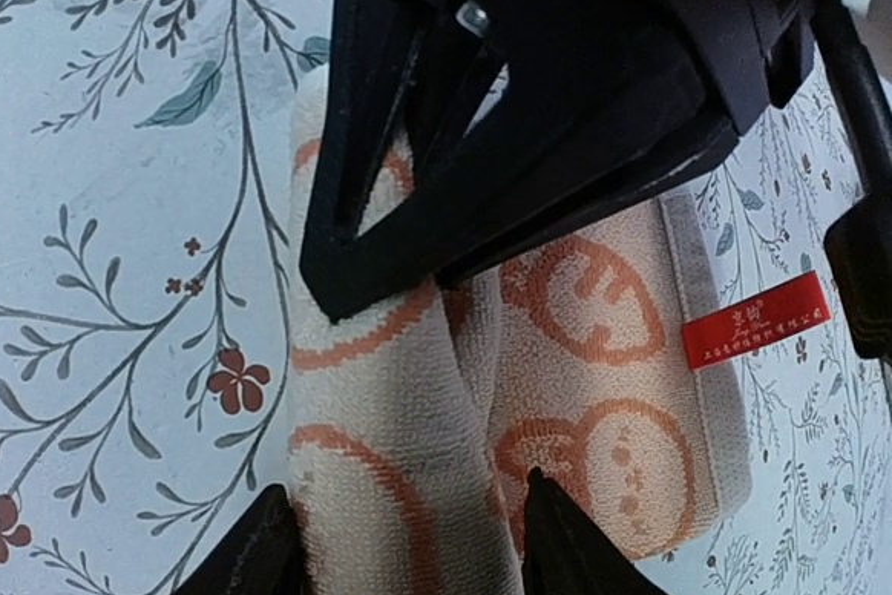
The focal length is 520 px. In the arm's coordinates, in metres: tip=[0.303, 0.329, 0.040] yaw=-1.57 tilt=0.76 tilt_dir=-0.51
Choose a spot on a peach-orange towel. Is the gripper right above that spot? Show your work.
Peach-orange towel: at (434, 396)
Where the gripper would land: (410, 505)
Offset right in the image ≈ 0.001 m
Offset up in the image ≈ 0.023 m
Image right, in the arm's axes = (cos(yaw), sin(yaw)) = (cos(-1.57), sin(-1.57)) = (0.001, -1.000)
Image up, in the arm's axes = (-sin(yaw), cos(yaw)) = (1.000, 0.001)
Move = offset right · image right + offset up · image up = 0.001 · (0.001, -1.000) + 0.023 · (1.000, 0.001) = (0.023, -0.001) m
Goal = tip + move = (0.303, 0.329) + (0.023, -0.001) = (0.326, 0.328) m
Distance to move = √(0.023² + (-0.001)²) = 0.023 m
Lined up (within 0.02 m)? 0.023 ≥ 0.02, so no
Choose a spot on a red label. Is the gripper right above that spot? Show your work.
Red label: at (791, 307)
Where the gripper would land: (410, 505)
Offset right in the image ≈ 0.088 m
Offset up in the image ≈ 0.034 m
Image right, in the arm's axes = (cos(yaw), sin(yaw)) = (cos(-1.57), sin(-1.57)) = (0.001, -1.000)
Image up, in the arm's axes = (-sin(yaw), cos(yaw)) = (1.000, 0.001)
Move = offset right · image right + offset up · image up = 0.088 · (0.001, -1.000) + 0.034 · (1.000, 0.001) = (0.034, -0.088) m
Goal = tip + move = (0.303, 0.329) + (0.034, -0.088) = (0.337, 0.241) m
Distance to move = √(0.034² + (-0.088)²) = 0.094 m
Lined up (within 0.02 m)? 0.094 ≥ 0.02, so no
